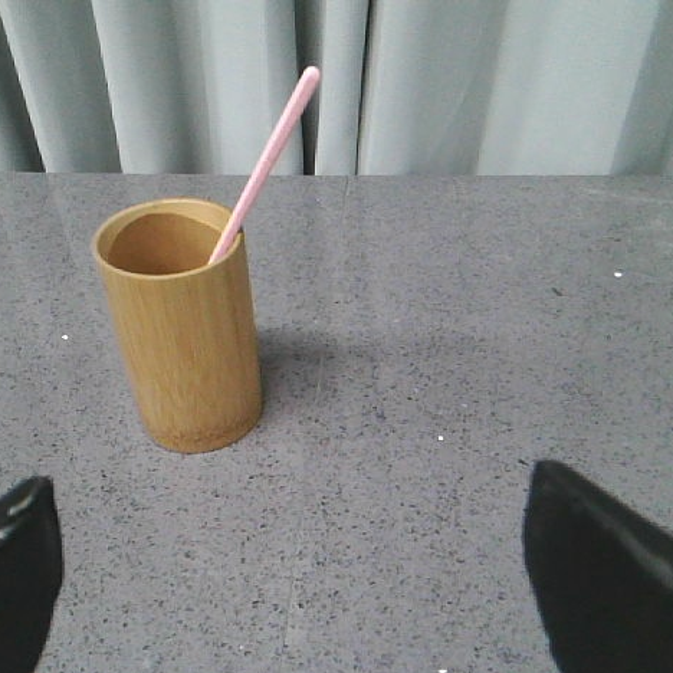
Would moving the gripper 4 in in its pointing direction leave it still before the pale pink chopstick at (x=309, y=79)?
yes
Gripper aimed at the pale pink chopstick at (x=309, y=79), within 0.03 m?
no
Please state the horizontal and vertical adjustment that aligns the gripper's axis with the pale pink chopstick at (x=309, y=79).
right 0.2 in and up 2.5 in
